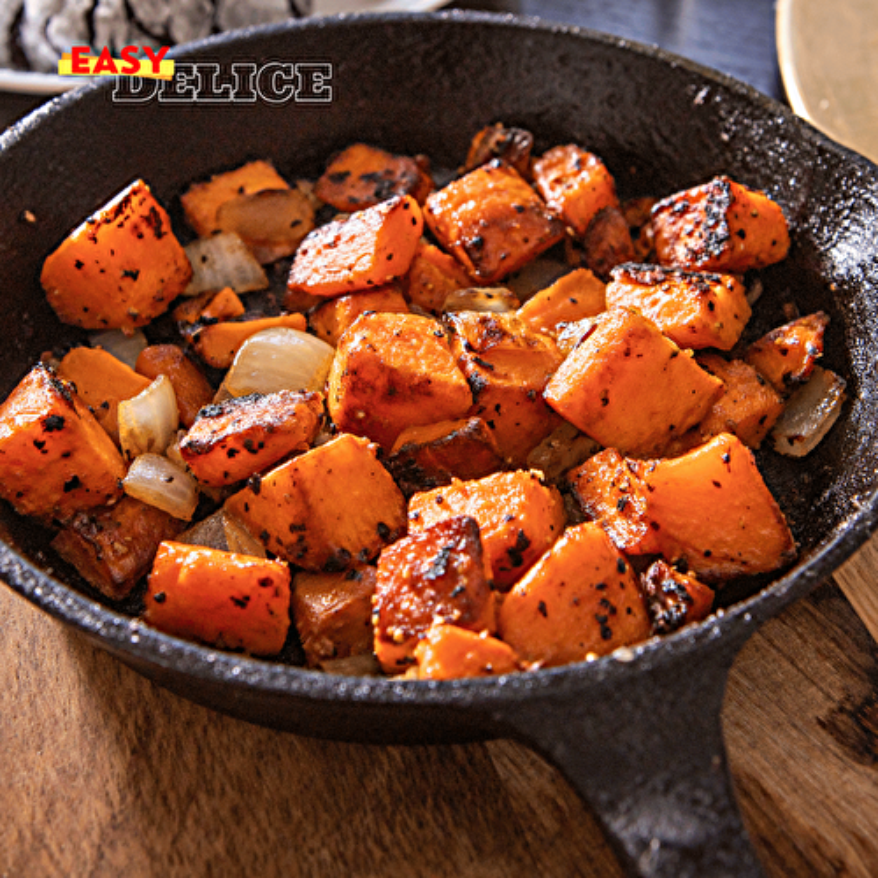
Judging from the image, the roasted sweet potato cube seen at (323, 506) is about 3.8 cm long.
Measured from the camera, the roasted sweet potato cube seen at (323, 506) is 30.3 cm away.
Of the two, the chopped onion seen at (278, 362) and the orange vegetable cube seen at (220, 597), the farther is the chopped onion.
